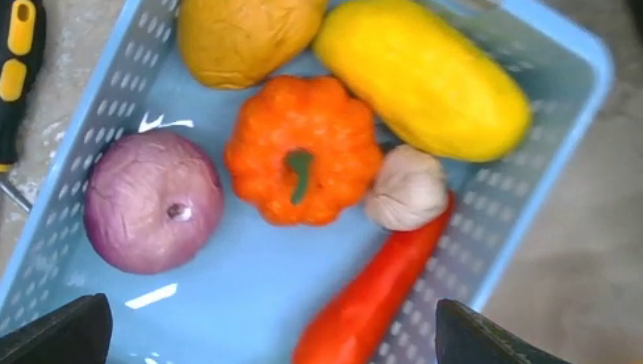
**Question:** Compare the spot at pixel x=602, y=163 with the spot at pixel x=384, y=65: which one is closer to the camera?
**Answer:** the spot at pixel x=384, y=65

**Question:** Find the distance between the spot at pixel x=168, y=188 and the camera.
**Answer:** about 28 centimeters

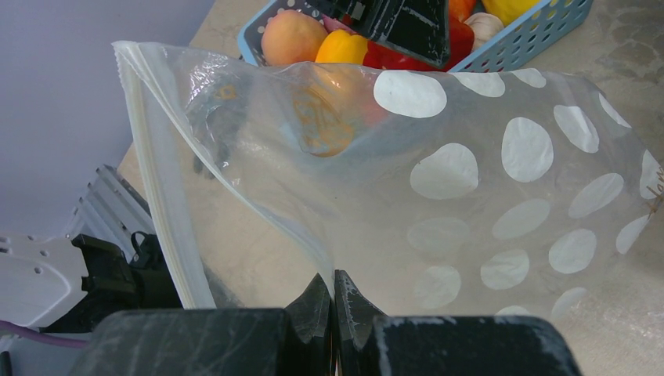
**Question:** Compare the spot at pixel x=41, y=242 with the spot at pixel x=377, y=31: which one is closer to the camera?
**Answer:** the spot at pixel x=377, y=31

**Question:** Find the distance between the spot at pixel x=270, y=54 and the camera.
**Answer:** about 36 centimeters

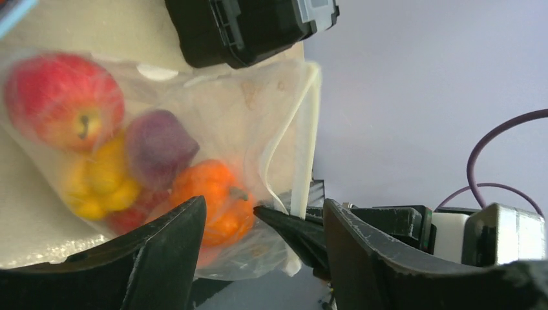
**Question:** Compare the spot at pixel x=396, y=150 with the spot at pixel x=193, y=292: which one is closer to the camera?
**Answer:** the spot at pixel x=193, y=292

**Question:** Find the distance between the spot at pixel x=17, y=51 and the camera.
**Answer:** about 27 centimeters

